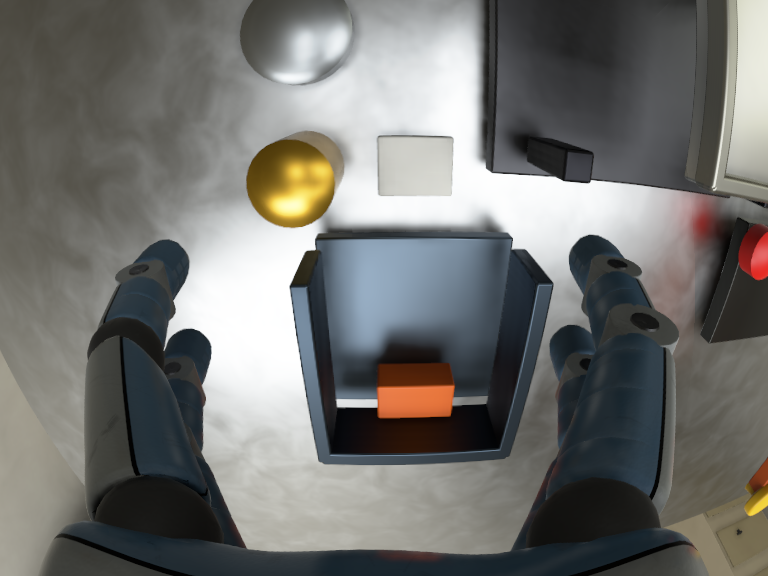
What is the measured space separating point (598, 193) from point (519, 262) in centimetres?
11.4

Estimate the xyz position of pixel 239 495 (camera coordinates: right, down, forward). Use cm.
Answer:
(-20.4, 29.2, 48.0)

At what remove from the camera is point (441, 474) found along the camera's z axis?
448mm

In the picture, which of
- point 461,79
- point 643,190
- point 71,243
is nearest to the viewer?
point 461,79

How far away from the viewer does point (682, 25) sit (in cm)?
19.3

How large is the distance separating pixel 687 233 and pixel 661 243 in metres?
0.035

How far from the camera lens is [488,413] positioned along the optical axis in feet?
1.065

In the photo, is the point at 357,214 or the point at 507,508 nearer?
the point at 357,214

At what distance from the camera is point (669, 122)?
0.230 meters

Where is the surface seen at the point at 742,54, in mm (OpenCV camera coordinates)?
(142, -93, 91)

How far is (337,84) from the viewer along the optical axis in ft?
0.836

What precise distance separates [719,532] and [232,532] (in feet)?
7.941

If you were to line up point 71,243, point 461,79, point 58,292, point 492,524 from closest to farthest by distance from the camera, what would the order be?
1. point 461,79
2. point 71,243
3. point 58,292
4. point 492,524

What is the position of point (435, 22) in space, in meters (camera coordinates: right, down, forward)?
(0.036, -0.186, 0.233)

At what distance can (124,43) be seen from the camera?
8.96 inches

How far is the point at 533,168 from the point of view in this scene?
9.96 inches

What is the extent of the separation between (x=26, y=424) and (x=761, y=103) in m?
2.495

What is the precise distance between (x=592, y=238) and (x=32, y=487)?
2485mm

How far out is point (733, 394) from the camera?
41.2cm

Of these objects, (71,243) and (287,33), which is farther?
(71,243)

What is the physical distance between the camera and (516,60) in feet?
0.719

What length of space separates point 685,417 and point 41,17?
0.881m

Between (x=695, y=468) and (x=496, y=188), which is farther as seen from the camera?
(x=695, y=468)
